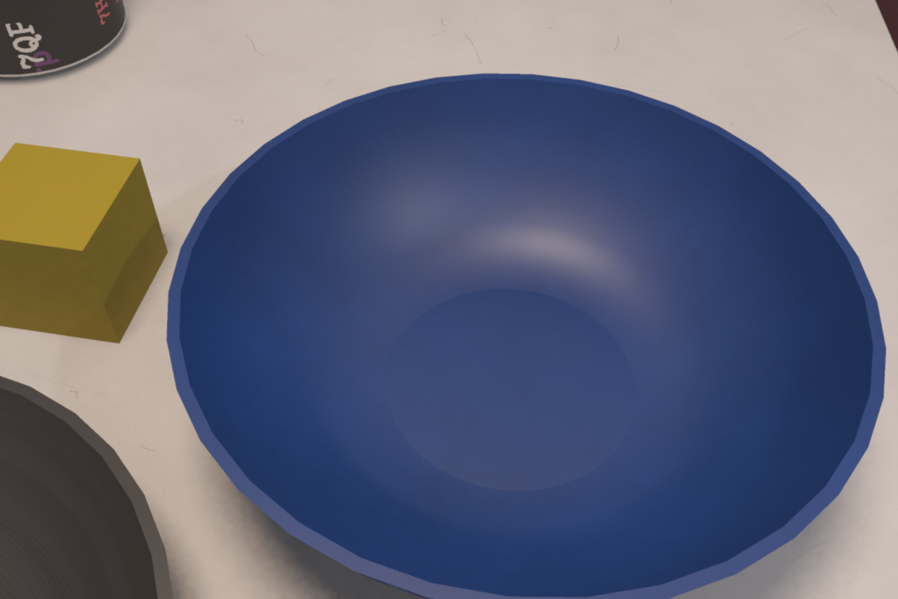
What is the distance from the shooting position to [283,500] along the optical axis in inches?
7.91

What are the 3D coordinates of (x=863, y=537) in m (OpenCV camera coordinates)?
(0.108, 0.062, 0.237)

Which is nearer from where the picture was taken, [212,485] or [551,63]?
[212,485]

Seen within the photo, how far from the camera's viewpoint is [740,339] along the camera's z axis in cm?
25.8

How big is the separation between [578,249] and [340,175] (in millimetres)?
79

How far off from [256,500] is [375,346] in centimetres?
9.0

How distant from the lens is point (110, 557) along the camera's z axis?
0.21 m

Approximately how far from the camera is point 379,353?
26.9 centimetres

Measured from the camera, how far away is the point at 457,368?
26.6cm

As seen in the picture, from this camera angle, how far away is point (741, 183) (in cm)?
26.8

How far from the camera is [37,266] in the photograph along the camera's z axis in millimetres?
254

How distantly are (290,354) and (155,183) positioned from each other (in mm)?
109

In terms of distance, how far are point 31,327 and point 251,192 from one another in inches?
3.26

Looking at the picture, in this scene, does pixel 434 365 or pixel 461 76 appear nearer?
pixel 434 365

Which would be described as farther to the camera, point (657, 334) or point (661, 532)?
point (657, 334)

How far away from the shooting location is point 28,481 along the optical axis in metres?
0.22

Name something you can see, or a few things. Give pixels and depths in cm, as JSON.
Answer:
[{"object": "bowl", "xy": [525, 341], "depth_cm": 27.4}]

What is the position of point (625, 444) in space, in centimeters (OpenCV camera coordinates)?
(4.9, 4.0, 25.0)
